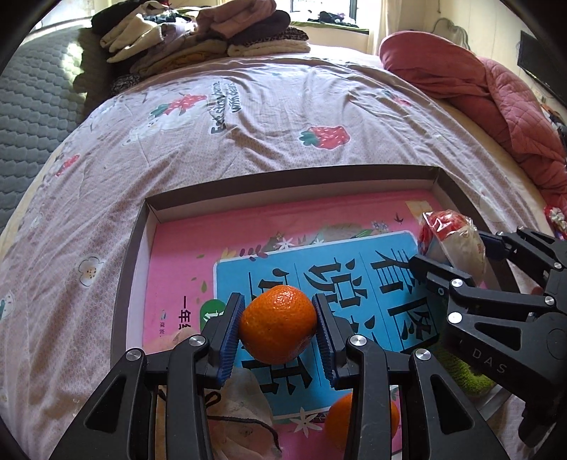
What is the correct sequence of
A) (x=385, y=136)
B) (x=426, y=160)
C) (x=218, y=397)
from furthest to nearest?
(x=385, y=136), (x=426, y=160), (x=218, y=397)

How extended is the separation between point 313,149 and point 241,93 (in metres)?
0.222

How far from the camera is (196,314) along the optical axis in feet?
0.446

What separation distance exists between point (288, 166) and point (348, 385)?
0.675ft

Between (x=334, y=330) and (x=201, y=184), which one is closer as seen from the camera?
(x=334, y=330)

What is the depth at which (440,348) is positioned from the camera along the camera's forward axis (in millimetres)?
107

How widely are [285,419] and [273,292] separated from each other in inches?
3.16

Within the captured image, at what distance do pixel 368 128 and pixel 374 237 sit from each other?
201 millimetres

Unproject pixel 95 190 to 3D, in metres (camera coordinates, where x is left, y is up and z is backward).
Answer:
(0.246, 0.070, -0.208)

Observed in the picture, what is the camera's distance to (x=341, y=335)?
0.078 m

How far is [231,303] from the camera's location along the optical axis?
0.101m

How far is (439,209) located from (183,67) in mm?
1059

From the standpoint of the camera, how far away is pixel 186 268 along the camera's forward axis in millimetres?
156

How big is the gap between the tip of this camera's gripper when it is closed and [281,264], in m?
0.032

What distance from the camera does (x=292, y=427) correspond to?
93 millimetres

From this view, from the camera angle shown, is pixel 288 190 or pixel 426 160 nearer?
pixel 288 190

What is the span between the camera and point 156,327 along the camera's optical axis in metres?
0.129

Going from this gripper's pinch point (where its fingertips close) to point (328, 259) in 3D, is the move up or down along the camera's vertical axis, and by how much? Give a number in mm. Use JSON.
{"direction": "up", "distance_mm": 22}

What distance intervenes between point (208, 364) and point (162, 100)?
0.519m

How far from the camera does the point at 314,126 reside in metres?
0.268

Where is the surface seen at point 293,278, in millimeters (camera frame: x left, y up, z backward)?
(-9, -25, -149)

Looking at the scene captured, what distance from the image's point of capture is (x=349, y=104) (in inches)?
12.29

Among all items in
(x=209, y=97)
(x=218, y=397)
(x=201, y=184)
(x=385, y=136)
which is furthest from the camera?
(x=209, y=97)

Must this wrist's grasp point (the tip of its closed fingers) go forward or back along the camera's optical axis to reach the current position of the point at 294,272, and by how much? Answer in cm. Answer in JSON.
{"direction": "forward", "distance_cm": 2.1}

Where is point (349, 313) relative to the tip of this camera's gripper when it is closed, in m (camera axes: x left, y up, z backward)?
(-0.046, -0.011, -0.002)

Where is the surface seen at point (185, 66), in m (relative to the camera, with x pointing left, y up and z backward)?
(0.426, 0.791, -0.671)

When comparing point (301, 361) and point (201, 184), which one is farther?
point (201, 184)
